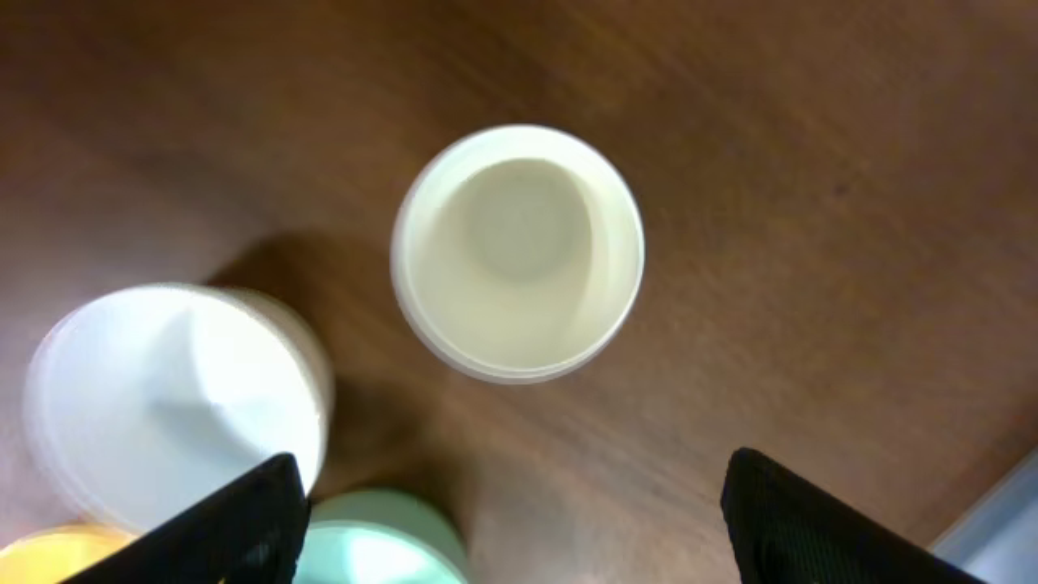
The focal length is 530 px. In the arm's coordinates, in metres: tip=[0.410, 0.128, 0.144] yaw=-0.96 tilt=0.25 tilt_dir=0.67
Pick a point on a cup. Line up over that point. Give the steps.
Cup: pixel (516, 232)
Where the gripper would land: (522, 333)
Offset right in the image ≈ -0.004 m
Offset up in the image ≈ 0.029 m
Image right, in the arm's axes = (cos(yaw), sin(yaw)) = (cos(-0.96), sin(-0.96)) = (0.574, -0.819)
Image up, in the arm's axes = (-sin(yaw), cos(yaw)) = (0.819, 0.574)
Move = offset right × image right + offset up × image up = -0.004 × (0.574, -0.819) + 0.029 × (0.819, 0.574) = (0.021, 0.020) m
Goal = tip + move = (0.410, 0.128) + (0.021, 0.020) = (0.431, 0.148) m
Distance to move = √(0.021² + 0.020²) = 0.029 m
Lined up to begin with (within 0.02 m)? 0.029 ≥ 0.02, so no
